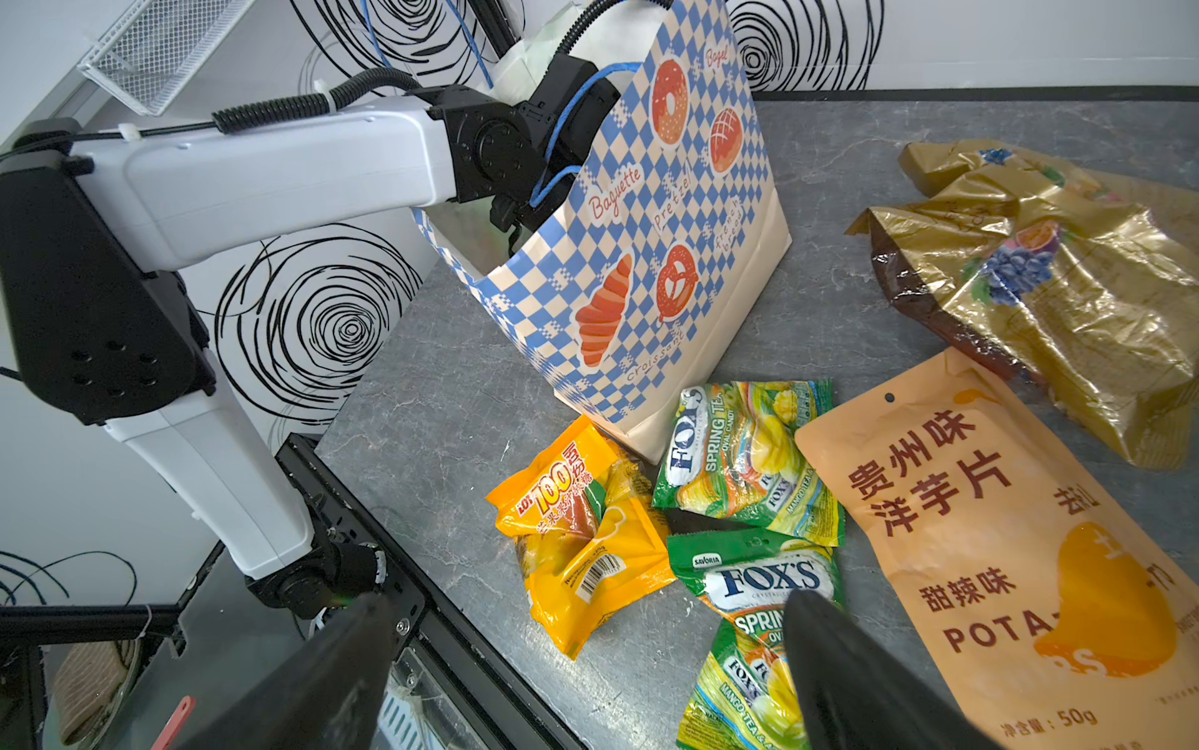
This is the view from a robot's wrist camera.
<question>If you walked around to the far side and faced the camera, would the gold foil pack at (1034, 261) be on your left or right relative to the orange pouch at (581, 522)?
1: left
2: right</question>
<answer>1</answer>
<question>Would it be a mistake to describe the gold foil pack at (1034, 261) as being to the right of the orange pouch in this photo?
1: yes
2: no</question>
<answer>2</answer>
